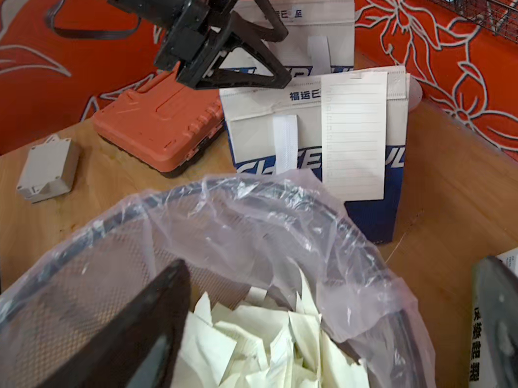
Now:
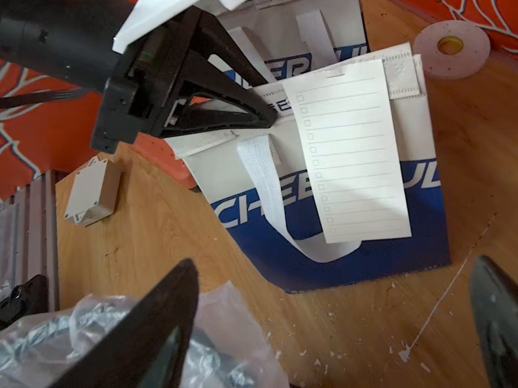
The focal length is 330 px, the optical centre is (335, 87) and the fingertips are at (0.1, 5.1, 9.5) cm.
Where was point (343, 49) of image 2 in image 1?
[337, 67]
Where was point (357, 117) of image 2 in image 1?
[363, 109]
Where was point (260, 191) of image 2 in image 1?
[279, 158]
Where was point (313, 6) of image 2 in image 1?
[322, 32]
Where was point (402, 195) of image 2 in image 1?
[382, 168]
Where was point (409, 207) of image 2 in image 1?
[385, 178]
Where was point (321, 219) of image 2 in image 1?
[324, 181]
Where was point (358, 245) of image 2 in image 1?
[342, 206]
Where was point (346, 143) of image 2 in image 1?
[353, 125]
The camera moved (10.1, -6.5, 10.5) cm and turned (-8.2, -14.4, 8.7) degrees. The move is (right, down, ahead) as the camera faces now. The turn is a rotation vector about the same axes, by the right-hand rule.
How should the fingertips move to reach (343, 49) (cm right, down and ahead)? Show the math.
In image 1: (337, 67)
Lens distortion: small
Corrected for the turn = (337, 67) rotated by (8.2, 14.4, -8.7) degrees = (416, 11)
Disparity in x = 416 - 343 = 73 px
Pixels from centre = 416 - 335 = 81 px
Depth = (focal length * move right - pixels from centre * move ahead) / disparity = (330 * 10.1 - 81 * 10.5) / 73 = (3333 - 850.5) / 73 = 2482.5 / 73 = 34.0 cm
Right of the camera: about 0.8 cm
Down from the camera: about -3.6 cm
Offset = (right, down, depth) - fingertips = (0.8, -3.6, 34.0) - (0.1, 5.1, 9.5) = (0.7, -8.7, 24.5) cm
Between the fingers? no
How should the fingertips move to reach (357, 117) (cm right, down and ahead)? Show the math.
In image 1: (363, 109)
Lens distortion: small
Corrected for the turn = (363, 109) rotated by (8.2, 14.4, -8.7) degrees = (450, 50)
Disparity in x = 450 - 357 = 93 px
Pixels from centre = 450 - 335 = 115 px
Depth = (focal length * move right - pixels from centre * move ahead) / disparity = (330 * 10.1 - 115 * 10.5) / 93 = (3333 - 1207.5) / 93 = 2125.5 / 93 = 22.9 cm
Right of the camera = (x - centre x) * depth / focal length = (357 - 335) * 22.9 / 330 = 1.5 cm
Down from the camera = (y - centre y) * depth / focal length = (117 - 87) * 22.9 / 330 = 2.1 cm
Offset = (right, down, depth) - fingertips = (1.5, 2.1, 22.9) - (0.1, 5.1, 9.5) = (1.4, -3.0, 13.4) cm
Between the fingers? no
